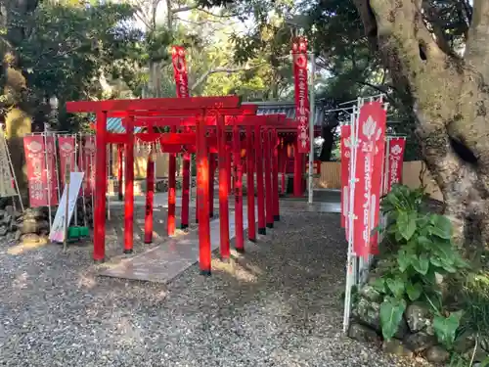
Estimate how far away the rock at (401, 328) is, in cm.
372.7
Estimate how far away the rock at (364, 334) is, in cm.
391.6
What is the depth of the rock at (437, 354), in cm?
357.2
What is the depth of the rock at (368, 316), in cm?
390.2
